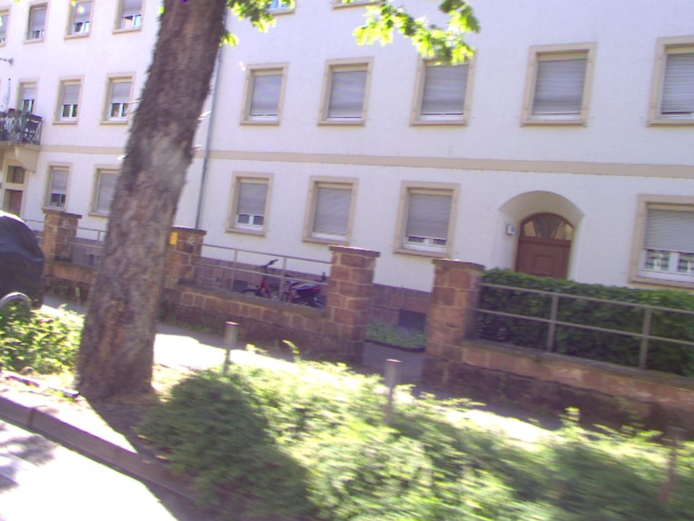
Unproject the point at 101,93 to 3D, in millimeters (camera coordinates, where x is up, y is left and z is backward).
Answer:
(5507, 8412, -22382)

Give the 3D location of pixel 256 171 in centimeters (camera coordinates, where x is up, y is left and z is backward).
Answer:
(242, 253, -1852)

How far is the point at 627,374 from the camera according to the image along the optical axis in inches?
296

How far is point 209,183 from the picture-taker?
1940 cm

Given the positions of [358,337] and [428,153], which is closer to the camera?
[358,337]

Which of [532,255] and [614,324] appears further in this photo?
[532,255]

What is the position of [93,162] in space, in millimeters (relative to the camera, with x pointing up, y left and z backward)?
(3222, 8682, -22403)

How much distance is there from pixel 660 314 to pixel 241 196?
13142 millimetres

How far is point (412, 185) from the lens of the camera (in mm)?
15909

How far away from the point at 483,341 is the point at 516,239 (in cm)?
700

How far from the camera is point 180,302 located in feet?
37.2

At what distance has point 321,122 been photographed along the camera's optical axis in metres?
17.4

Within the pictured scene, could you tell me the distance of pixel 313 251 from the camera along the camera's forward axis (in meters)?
17.3

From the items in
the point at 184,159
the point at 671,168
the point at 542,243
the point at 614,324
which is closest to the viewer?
the point at 184,159

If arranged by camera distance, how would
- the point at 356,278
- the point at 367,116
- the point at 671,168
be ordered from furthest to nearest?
the point at 367,116
the point at 671,168
the point at 356,278

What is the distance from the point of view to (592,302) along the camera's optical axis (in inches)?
326

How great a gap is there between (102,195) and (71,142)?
8.21 feet

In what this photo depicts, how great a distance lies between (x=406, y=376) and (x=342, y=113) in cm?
973

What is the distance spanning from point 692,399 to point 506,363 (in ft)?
6.64

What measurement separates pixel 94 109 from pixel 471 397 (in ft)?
61.4

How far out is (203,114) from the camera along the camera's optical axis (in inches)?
240

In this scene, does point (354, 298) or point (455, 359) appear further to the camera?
point (354, 298)

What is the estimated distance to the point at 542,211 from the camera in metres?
14.8
